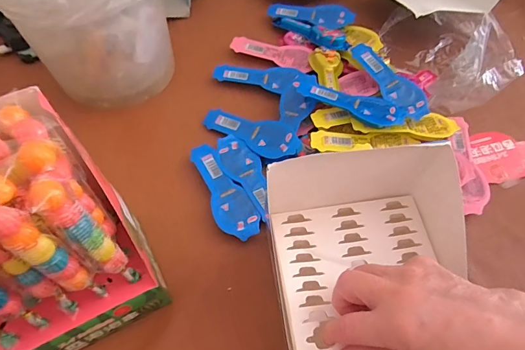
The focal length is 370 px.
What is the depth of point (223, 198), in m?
0.400
